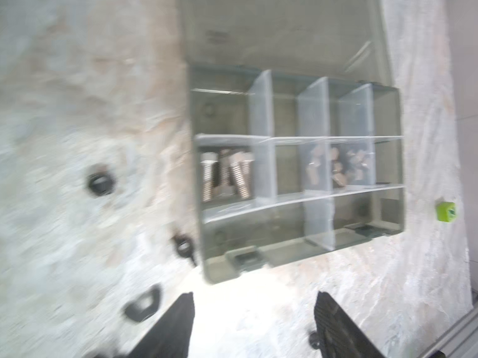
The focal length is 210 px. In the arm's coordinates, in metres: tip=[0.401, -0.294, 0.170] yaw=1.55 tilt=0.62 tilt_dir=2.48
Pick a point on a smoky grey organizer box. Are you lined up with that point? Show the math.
Smoky grey organizer box: pixel (280, 116)
Spot straight below the gripper: (198, 233)
Gap right in the image ≈ 0.106 m
Gap up in the image ≈ 0.138 m
Image right, in the arm's axes = (cos(yaw), sin(yaw)) = (cos(1.55), sin(1.55)) = (0.021, 1.000)
Image up, in the arm's axes = (-sin(yaw), cos(yaw)) = (-1.000, 0.021)
Move = gap right · image right + gap up · image up = 0.106 · (0.021, 1.000) + 0.138 · (-1.000, 0.021) = (-0.136, 0.109) m
New position = tip + move = (0.401, -0.294) + (-0.136, 0.109) = (0.265, -0.185) m
Distance to move = √((-0.136)² + 0.109²) = 0.174 m
Lined up (within 0.02 m)? 0.174 ≥ 0.02, so no
